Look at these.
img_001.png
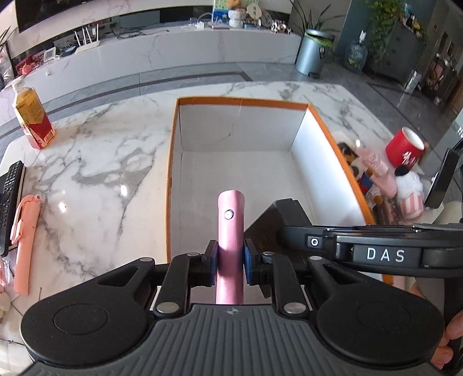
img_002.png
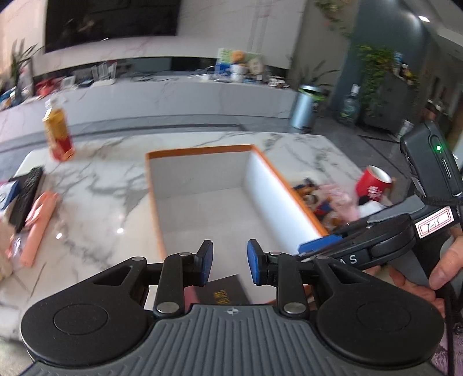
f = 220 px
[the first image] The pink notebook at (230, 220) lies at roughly 5.4 inches from the camera.
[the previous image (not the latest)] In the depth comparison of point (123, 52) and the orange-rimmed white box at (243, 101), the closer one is the orange-rimmed white box at (243, 101).
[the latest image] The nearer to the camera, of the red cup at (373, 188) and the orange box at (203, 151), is the orange box.
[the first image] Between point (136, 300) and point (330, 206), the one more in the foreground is point (136, 300).
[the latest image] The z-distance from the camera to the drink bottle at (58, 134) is 16.7 inches.
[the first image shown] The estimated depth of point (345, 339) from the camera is 1.6 inches.
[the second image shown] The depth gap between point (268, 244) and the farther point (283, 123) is 64.3 inches.
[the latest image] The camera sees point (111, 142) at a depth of 22.8 inches.
